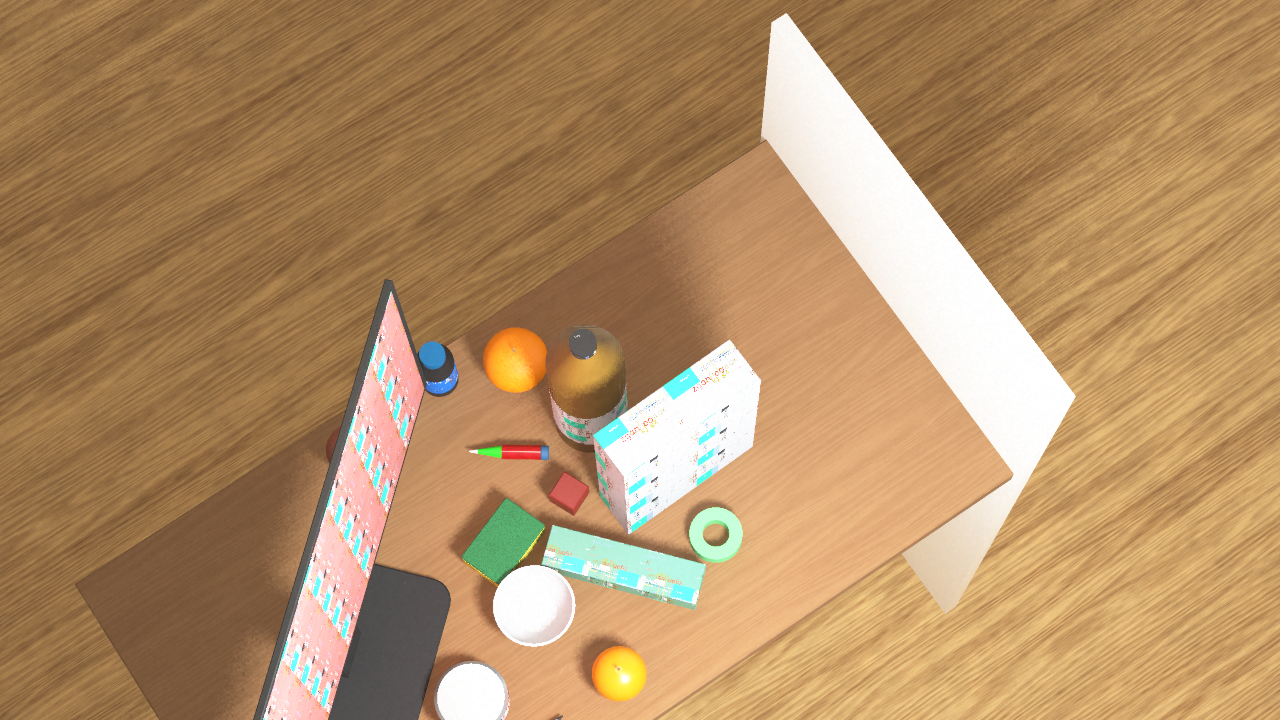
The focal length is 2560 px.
Please report the distance between the lens and the bottle located at (438, 369). I need it in m. Leave out the unit.
2.98
Quick sanity check: the box located at (624, 567) more than 1 m out from the camera? True or false?
True.
Where along the depth axis is the point at (293, 246), counting from the camera? I need it in m. Leave out the unit.
4.02
